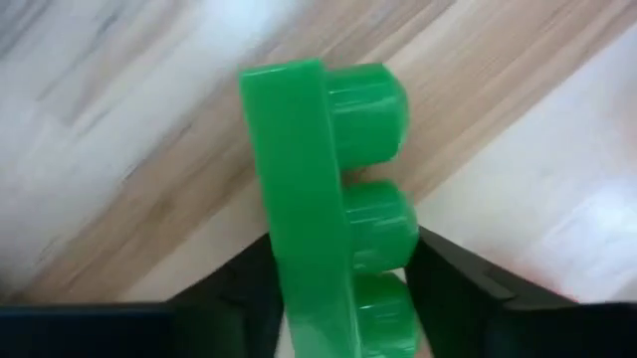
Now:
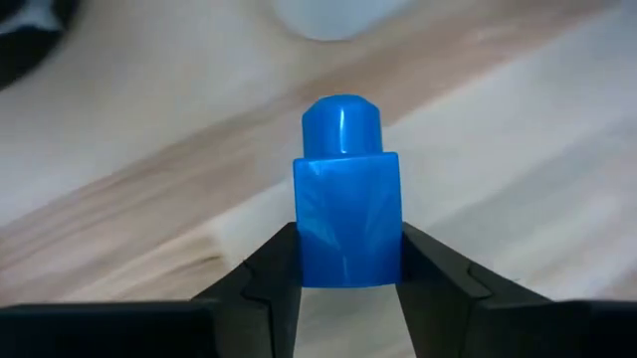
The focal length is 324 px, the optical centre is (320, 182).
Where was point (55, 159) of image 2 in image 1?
out of view
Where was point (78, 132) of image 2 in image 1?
out of view
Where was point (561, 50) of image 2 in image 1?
out of view
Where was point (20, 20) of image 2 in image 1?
out of view
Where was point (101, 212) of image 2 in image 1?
out of view
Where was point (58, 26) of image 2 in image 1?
out of view
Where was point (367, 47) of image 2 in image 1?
out of view
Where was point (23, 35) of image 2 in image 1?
out of view
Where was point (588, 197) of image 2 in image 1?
out of view
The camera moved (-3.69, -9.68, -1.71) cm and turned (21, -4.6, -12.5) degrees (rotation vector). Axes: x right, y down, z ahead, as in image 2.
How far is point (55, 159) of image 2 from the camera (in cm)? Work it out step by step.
Same point in image 1: out of view, so can't triangulate
Depth by eye ≈ 12.9 cm
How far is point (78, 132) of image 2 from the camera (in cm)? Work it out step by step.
Same point in image 1: out of view, so can't triangulate
Depth by eye ≈ 13.0 cm
